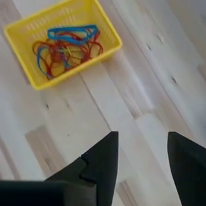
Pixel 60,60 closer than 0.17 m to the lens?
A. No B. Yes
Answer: A
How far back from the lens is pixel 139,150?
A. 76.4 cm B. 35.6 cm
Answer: B
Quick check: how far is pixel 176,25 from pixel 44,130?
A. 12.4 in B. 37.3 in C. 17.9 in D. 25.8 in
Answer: A
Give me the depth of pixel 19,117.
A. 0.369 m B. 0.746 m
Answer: A
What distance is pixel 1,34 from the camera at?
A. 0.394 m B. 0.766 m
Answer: A
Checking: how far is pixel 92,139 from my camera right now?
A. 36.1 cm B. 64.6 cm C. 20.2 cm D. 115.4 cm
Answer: A
